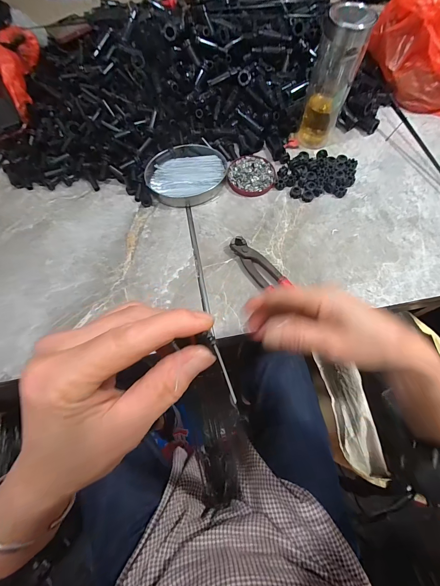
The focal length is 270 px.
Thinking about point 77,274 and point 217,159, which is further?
point 217,159

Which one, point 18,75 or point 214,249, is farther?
point 18,75

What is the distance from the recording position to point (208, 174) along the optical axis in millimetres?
459

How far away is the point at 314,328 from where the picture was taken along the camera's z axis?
0.772ft

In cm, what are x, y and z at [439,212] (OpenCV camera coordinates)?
(35.9, -13.1, 43.9)

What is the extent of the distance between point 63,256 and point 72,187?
0.137 m

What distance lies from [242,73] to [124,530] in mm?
796

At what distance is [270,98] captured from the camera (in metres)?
0.481

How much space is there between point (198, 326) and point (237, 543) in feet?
1.369

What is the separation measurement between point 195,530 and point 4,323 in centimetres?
42.7

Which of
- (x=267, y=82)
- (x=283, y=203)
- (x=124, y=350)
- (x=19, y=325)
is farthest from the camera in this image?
(x=267, y=82)

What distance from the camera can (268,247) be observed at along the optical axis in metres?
0.420

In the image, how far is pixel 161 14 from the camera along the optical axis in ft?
1.657

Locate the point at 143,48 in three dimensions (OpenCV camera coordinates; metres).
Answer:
(-0.143, -0.458, 0.504)

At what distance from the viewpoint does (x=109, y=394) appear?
143 millimetres

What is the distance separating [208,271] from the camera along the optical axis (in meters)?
0.403

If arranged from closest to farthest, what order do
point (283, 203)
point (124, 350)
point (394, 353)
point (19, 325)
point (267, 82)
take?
1. point (124, 350)
2. point (394, 353)
3. point (19, 325)
4. point (283, 203)
5. point (267, 82)

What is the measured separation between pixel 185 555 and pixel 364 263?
0.497m

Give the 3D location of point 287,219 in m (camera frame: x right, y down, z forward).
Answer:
(0.111, -0.121, 0.440)

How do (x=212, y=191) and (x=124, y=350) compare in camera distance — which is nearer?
(x=124, y=350)

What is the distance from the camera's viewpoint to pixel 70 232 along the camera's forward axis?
425 millimetres

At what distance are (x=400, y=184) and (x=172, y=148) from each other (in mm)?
397

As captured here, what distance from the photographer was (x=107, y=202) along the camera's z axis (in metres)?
0.451
